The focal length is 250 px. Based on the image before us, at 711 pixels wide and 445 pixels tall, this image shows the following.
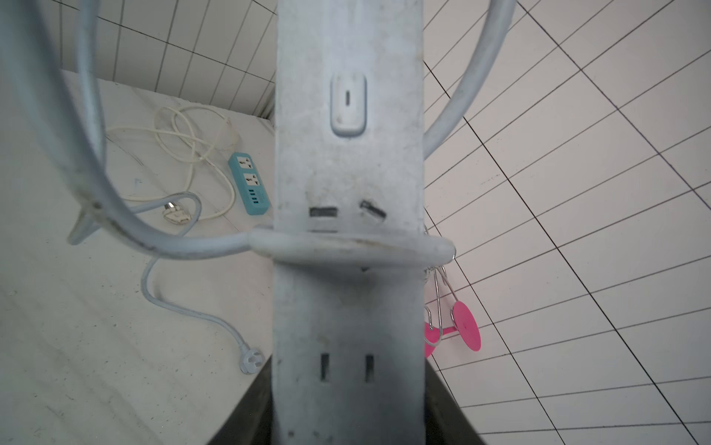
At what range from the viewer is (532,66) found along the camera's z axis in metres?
0.419

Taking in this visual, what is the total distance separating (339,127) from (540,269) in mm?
504

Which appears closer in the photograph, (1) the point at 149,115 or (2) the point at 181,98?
(1) the point at 149,115

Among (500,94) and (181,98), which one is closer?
(500,94)

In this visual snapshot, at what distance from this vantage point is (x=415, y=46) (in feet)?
0.266

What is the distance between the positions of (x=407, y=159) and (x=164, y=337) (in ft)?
1.538

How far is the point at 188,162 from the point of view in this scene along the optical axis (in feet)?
1.831

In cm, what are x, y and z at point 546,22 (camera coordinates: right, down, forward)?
(32.6, -30.1, 40.2)

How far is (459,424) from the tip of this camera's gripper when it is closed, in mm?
41

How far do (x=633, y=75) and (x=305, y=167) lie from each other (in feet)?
1.740

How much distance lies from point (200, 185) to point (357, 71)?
574 mm

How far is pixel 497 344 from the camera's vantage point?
483mm

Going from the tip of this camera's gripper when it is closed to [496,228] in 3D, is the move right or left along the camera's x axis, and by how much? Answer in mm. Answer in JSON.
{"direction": "right", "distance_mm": 285}

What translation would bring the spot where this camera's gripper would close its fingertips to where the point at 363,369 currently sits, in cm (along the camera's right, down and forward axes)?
(0.5, -0.6, -1.5)

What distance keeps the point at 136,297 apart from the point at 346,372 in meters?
0.453

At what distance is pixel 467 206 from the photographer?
503 mm

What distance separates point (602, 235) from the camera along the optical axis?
0.383m

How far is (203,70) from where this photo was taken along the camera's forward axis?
65.1 centimetres

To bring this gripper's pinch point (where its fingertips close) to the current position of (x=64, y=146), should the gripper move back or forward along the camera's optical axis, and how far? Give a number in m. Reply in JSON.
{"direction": "back", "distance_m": 0.042}

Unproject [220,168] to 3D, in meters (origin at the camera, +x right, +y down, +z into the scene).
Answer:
(-0.306, -0.123, 0.611)

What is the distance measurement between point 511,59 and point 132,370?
750 mm

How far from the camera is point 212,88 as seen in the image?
703 millimetres

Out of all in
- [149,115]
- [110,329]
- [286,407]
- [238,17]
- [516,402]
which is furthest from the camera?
[238,17]

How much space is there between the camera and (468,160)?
493mm

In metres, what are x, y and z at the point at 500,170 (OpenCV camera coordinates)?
(0.287, -0.089, 0.461)

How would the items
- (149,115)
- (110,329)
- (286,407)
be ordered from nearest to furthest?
(286,407) → (110,329) → (149,115)

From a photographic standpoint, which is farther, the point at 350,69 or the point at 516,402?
the point at 516,402
